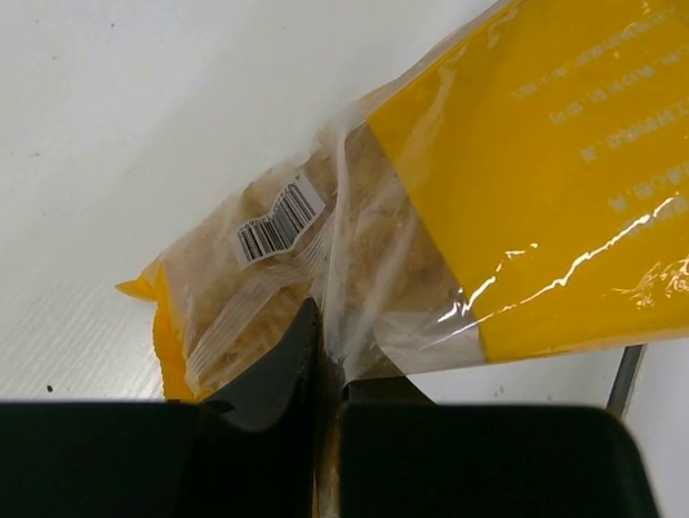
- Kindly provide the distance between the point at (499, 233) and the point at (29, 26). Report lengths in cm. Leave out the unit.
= 34.2
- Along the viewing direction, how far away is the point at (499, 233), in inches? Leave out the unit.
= 3.7
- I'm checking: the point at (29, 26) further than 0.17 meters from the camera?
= Yes
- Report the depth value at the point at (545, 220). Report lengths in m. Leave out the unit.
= 0.091
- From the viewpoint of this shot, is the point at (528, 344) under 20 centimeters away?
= Yes
